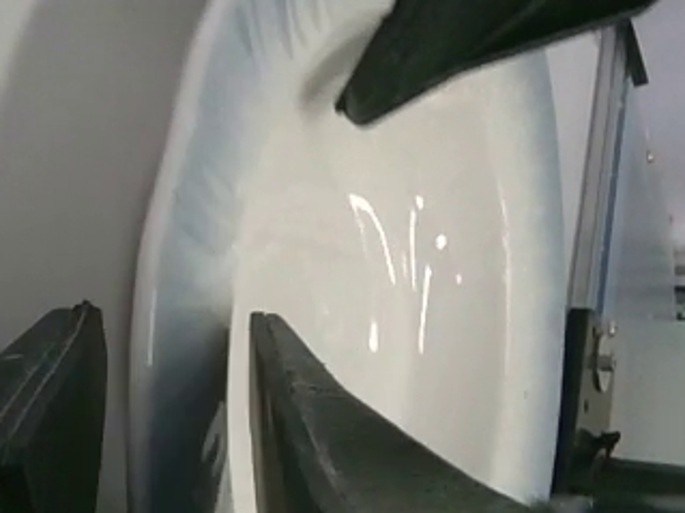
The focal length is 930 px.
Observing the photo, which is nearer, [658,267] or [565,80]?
[565,80]

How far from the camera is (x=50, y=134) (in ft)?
0.511

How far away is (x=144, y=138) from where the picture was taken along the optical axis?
0.179m

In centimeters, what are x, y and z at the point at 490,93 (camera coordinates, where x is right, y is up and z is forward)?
(4.3, 5.0, 28.9)

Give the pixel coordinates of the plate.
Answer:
(396, 275)

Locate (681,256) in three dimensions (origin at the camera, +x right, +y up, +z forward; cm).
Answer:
(26.9, 0.1, 80.2)

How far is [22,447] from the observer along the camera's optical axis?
9.0cm

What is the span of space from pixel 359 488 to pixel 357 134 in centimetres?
15.8

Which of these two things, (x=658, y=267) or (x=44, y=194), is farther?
(x=658, y=267)

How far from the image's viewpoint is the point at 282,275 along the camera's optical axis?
207 millimetres

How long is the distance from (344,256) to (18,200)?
101 mm

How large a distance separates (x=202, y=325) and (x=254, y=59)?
0.047 metres

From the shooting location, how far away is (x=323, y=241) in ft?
0.732

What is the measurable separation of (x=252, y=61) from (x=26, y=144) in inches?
1.63

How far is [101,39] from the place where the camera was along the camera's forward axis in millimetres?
168

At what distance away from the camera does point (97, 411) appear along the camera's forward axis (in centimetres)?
14.7

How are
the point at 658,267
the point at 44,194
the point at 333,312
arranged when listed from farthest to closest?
the point at 658,267 > the point at 333,312 > the point at 44,194

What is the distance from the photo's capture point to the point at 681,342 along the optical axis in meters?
0.808
